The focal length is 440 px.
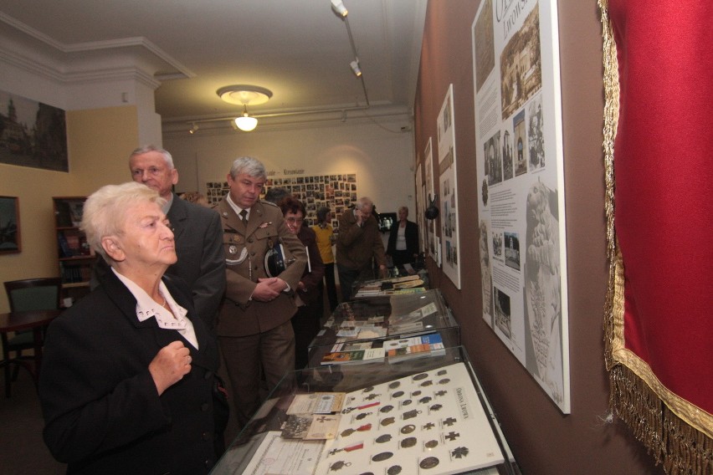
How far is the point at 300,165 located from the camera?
10.2 meters

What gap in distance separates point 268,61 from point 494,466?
6.74 meters

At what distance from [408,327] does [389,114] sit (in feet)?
26.3

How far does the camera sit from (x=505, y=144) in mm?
1252

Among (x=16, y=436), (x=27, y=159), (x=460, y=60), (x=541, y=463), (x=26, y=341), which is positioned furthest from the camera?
(x=27, y=159)

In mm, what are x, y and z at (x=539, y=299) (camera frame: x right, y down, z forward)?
(440, 150, 1055)

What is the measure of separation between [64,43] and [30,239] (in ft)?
8.79

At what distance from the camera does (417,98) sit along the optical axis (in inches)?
258

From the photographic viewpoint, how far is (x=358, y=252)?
6086mm

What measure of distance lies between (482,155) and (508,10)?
0.52m

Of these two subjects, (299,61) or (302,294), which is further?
(299,61)

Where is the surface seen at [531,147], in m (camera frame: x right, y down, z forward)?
(0.42, -0.21, 1.04)

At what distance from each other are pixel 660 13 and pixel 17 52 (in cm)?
734

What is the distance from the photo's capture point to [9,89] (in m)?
5.68

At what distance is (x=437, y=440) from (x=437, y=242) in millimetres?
2475

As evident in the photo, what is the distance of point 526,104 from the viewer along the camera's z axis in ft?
3.49

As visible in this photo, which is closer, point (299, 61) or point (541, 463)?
point (541, 463)

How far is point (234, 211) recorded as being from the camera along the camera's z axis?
9.50ft

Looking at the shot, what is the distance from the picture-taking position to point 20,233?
5793mm

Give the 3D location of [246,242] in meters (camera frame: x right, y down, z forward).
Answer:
(-0.72, 0.04, 2.88)

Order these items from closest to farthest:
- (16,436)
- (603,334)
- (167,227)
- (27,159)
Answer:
(603,334), (167,227), (16,436), (27,159)

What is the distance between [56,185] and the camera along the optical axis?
6.37m

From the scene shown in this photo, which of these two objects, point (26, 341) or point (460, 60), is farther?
point (26, 341)
